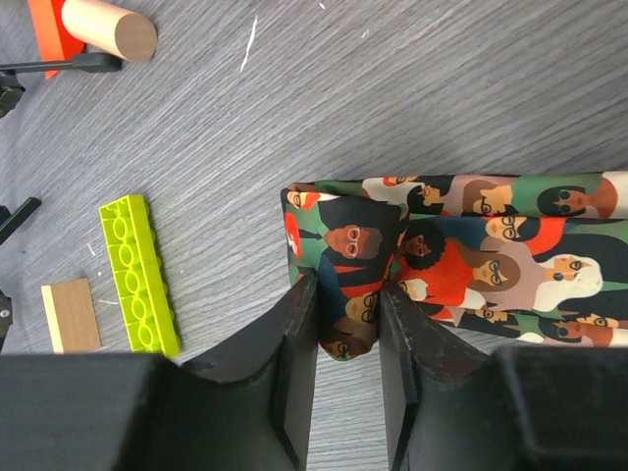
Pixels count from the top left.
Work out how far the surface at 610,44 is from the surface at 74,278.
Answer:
34.3 centimetres
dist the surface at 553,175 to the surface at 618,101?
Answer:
2.8 centimetres
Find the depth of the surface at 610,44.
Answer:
11.9 centimetres
